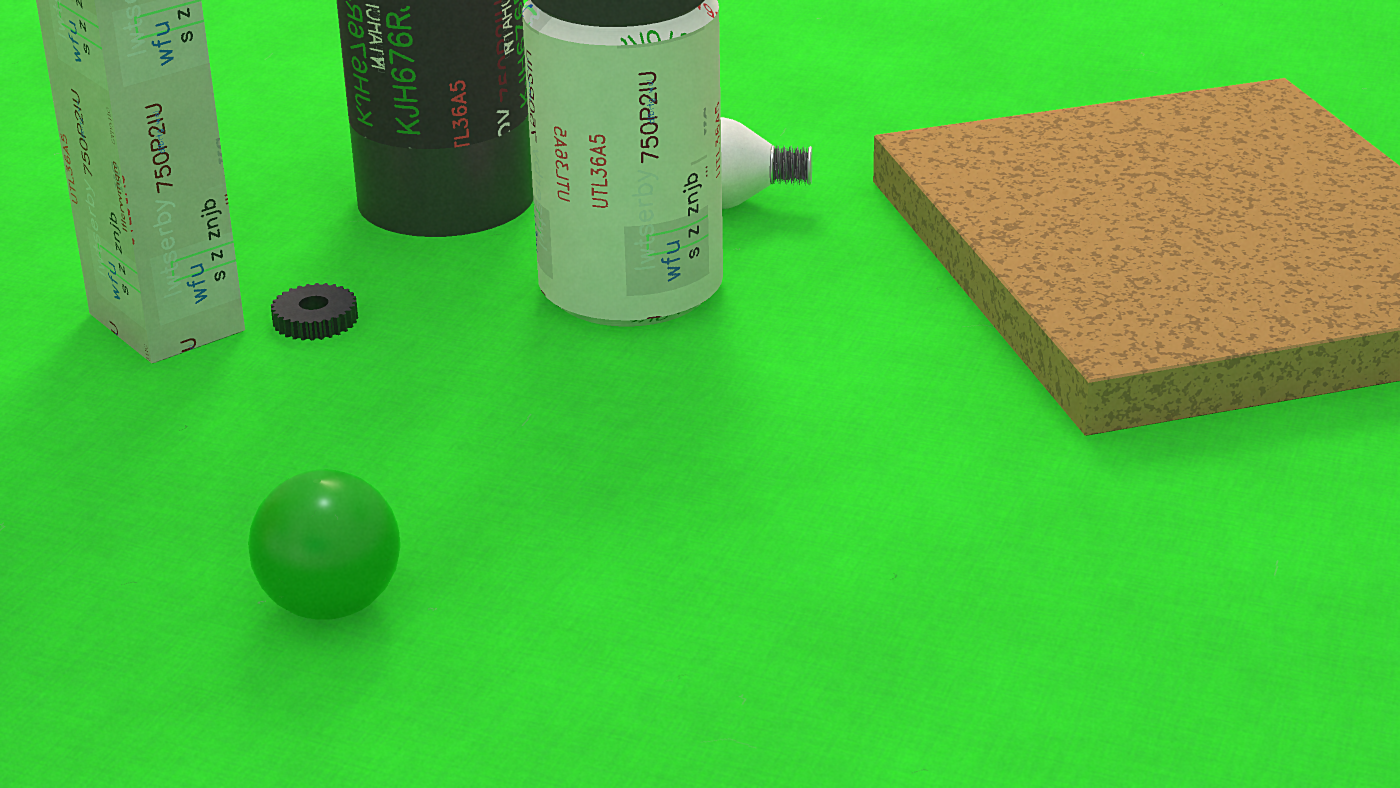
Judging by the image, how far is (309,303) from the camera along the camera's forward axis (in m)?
0.918

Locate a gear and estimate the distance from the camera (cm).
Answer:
(314, 311), 90.6 cm

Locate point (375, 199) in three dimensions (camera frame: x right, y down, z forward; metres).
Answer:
(-0.135, -0.081, 0.979)

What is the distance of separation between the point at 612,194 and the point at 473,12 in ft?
0.374

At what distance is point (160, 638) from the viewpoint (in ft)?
2.419

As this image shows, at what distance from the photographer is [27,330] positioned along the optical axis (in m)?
0.913

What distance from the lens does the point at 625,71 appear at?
84.7 centimetres

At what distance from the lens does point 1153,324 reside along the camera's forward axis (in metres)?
0.853

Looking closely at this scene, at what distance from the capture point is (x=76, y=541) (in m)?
0.785

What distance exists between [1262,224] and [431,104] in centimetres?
33.3

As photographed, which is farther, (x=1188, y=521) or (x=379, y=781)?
(x=1188, y=521)

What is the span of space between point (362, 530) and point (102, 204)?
22.3cm

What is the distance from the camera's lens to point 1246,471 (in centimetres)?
80.9

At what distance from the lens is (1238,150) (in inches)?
38.59

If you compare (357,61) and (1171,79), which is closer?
(357,61)

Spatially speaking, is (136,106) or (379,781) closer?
(379,781)

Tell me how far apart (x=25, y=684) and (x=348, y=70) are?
334mm

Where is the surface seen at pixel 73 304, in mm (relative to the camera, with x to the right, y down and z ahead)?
(-248, -35, 931)
